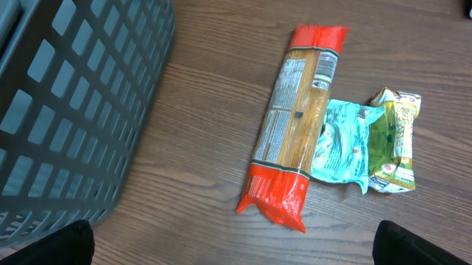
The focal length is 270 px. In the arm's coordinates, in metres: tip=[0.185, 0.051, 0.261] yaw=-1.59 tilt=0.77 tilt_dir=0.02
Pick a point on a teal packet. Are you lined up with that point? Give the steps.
Teal packet: at (340, 162)
Where the gripper would land if it went straight down: (235, 229)
Offset right in the image ≈ 0.134 m
Offset up in the image ≈ 0.082 m
Image right, in the arm's axes = (cos(yaw), sin(yaw)) = (cos(-1.59), sin(-1.59)) = (-0.019, -1.000)
Image up, in the arm's axes = (-sin(yaw), cos(yaw)) = (1.000, -0.019)
Move = offset right · image right + offset up · image up = 0.134 · (-0.019, -1.000) + 0.082 · (1.000, -0.019) = (0.079, -0.136) m
Target = tip + move = (0.185, 0.051) + (0.079, -0.136) = (0.264, -0.085) m
Distance to move = √(0.079² + (-0.136)²) = 0.157 m
Lined up (within 0.02 m)? 0.157 ≥ 0.02, so no
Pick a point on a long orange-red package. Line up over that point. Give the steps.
Long orange-red package: at (278, 178)
Where the gripper would land if it went straight down: (235, 229)
Offset right in the image ≈ 0.054 m
Offset up in the image ≈ 0.059 m
Image right, in the arm's axes = (cos(yaw), sin(yaw)) = (cos(-1.59), sin(-1.59)) = (-0.019, -1.000)
Image up, in the arm's axes = (-sin(yaw), cos(yaw)) = (1.000, -0.019)
Move = offset right · image right + offset up · image up = 0.054 · (-0.019, -1.000) + 0.059 · (1.000, -0.019) = (0.058, -0.055) m
Target = tip + move = (0.185, 0.051) + (0.058, -0.055) = (0.243, -0.004) m
Distance to move = √(0.058² + (-0.055)²) = 0.080 m
Lined up already (within 0.02 m)? 0.080 ≥ 0.02, so no
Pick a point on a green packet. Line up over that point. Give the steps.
Green packet: at (391, 172)
Where the gripper would land if it went straight down: (235, 229)
Offset right in the image ≈ 0.186 m
Offset up in the image ≈ 0.066 m
Image right, in the arm's axes = (cos(yaw), sin(yaw)) = (cos(-1.59), sin(-1.59)) = (-0.019, -1.000)
Image up, in the arm's axes = (-sin(yaw), cos(yaw)) = (1.000, -0.019)
Move = offset right · image right + offset up · image up = 0.186 · (-0.019, -1.000) + 0.066 · (1.000, -0.019) = (0.062, -0.187) m
Target = tip + move = (0.185, 0.051) + (0.062, -0.187) = (0.247, -0.136) m
Distance to move = √(0.062² + (-0.187)²) = 0.197 m
Lined up already (within 0.02 m)? 0.197 ≥ 0.02, so no
